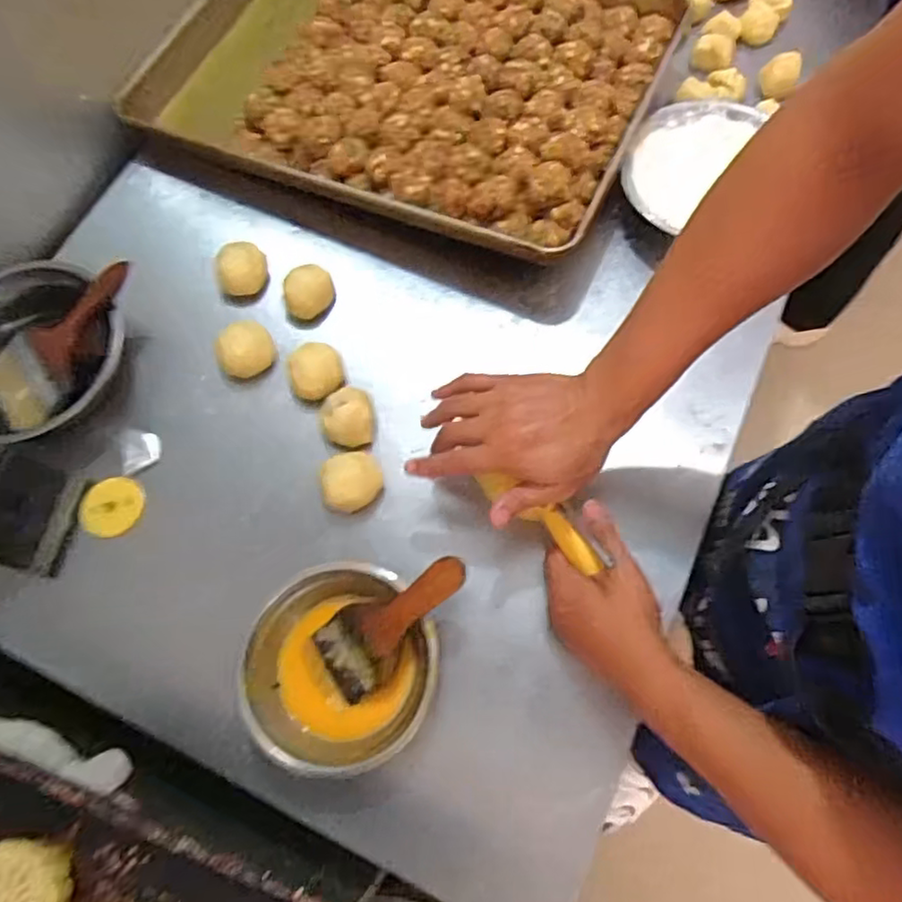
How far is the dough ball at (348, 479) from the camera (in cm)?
62.8
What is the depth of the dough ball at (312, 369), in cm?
66.5
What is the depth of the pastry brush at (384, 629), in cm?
54.8
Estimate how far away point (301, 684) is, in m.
0.535
